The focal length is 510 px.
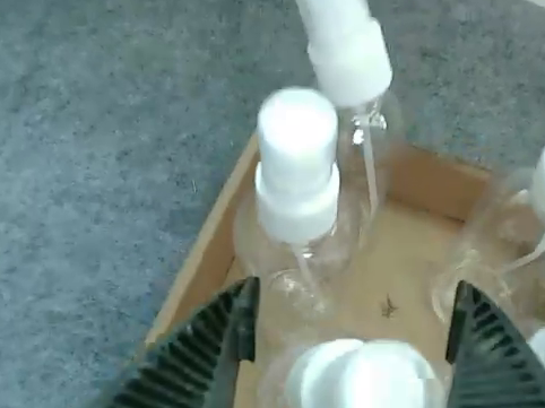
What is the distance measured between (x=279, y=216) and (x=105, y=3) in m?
0.26

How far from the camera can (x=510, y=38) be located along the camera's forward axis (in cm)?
30.3

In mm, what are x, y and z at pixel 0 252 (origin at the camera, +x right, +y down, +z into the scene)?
(-131, 23, 259)

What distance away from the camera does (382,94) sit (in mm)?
148

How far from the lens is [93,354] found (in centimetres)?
23.5

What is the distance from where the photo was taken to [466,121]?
279mm

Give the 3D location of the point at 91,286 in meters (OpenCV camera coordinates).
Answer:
(-0.085, 0.039, 0.249)

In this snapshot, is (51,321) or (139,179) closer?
(51,321)

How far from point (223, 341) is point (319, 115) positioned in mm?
52

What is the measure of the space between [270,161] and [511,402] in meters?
0.07

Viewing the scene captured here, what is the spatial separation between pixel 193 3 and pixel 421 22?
0.471 ft

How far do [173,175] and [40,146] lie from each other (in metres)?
0.07

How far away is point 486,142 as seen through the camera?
272mm

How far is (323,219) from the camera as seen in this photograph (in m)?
0.13

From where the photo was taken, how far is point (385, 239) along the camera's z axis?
250mm

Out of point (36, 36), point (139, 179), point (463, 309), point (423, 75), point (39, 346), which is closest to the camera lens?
point (463, 309)

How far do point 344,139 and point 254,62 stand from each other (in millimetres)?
156

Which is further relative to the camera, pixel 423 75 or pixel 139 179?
pixel 423 75

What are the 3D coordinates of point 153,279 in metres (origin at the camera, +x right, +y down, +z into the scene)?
(-0.057, 0.036, 0.249)

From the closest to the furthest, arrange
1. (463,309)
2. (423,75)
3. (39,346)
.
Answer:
1. (463,309)
2. (39,346)
3. (423,75)

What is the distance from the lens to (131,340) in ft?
0.78

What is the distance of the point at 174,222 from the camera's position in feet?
0.86

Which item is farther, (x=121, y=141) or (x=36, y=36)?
(x=36, y=36)
